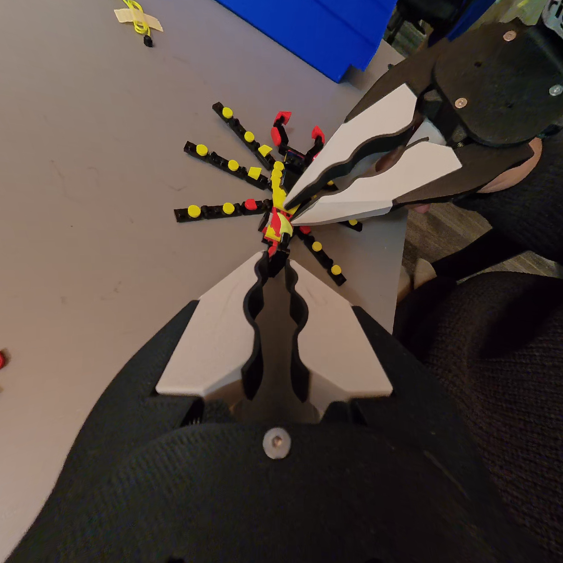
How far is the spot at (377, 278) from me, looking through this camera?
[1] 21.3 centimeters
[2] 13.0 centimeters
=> 1
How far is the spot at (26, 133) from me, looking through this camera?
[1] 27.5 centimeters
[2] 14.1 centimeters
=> 2
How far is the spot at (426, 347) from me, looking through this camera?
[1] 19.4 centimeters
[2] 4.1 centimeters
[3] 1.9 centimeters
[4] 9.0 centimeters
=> 1
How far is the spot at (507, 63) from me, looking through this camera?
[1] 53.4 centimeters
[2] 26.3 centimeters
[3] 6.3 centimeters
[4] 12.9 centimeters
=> 4
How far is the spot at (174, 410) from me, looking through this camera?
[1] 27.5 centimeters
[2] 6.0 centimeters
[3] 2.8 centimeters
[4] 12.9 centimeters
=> 2
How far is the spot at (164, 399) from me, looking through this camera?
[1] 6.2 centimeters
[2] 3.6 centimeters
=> 1
